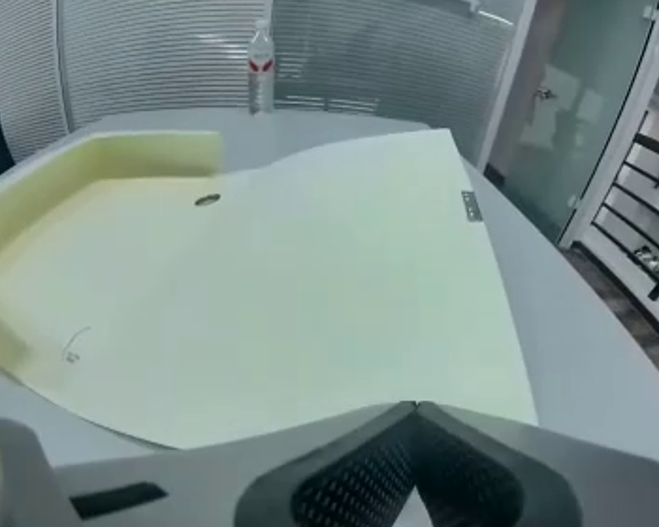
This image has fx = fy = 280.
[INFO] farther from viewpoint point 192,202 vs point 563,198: Point 563,198.
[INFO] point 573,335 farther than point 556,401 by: 39 mm.
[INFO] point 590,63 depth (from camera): 949 mm.
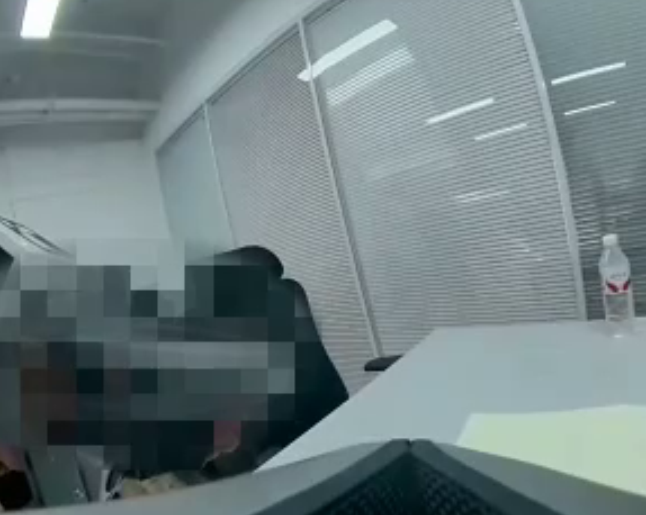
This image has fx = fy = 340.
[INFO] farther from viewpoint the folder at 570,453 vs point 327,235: Point 327,235.
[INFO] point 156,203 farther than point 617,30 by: 2429 mm.
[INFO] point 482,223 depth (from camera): 1286 mm.
